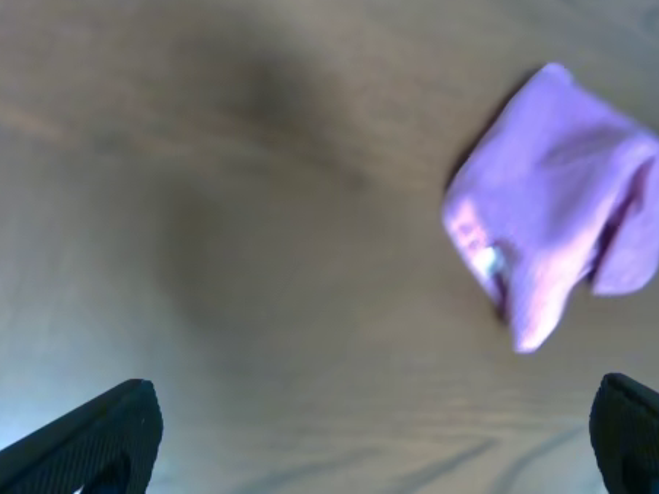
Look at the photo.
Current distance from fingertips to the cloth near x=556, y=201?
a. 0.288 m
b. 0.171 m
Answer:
a
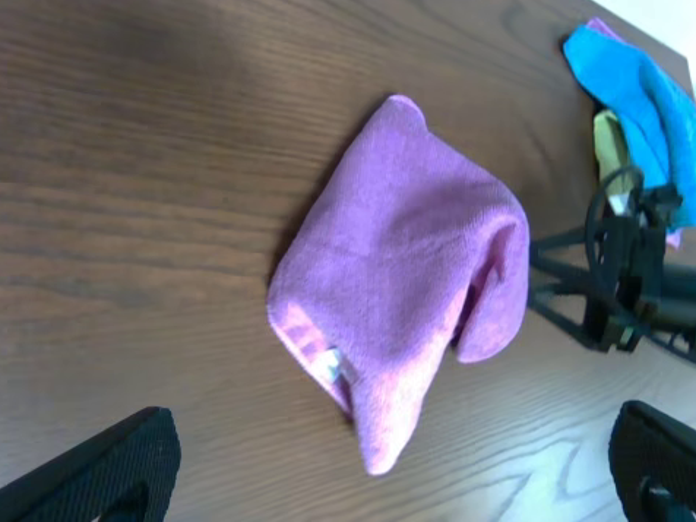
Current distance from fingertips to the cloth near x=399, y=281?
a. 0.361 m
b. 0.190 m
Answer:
b
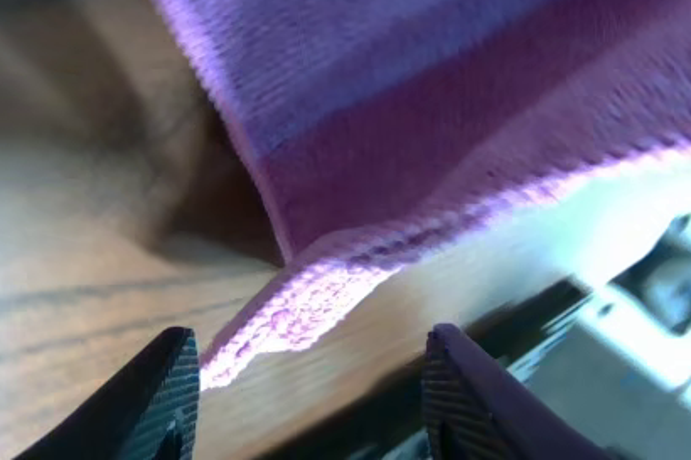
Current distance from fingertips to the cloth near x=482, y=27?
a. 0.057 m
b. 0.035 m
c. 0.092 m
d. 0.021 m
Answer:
c
